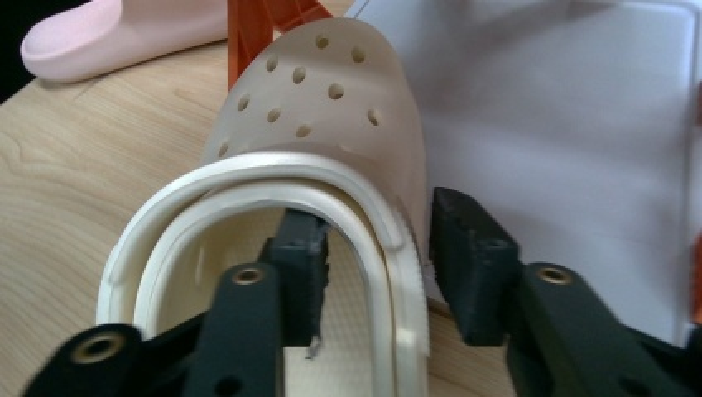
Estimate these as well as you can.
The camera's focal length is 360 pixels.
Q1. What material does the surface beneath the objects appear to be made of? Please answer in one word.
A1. Wood

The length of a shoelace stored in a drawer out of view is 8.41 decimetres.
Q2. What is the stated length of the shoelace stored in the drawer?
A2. The stated length of the shoelace is 8.41 decimetres.

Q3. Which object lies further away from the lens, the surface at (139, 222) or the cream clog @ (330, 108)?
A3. the cream clog @ (330, 108)

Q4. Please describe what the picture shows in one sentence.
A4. Two black gripper fingers are positioned around the side of a cream clog on a wood-grain surface, with a pink shoe, an orange object and a pale tray-like object nearby.

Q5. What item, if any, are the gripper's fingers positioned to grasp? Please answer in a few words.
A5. The side of a cream clog

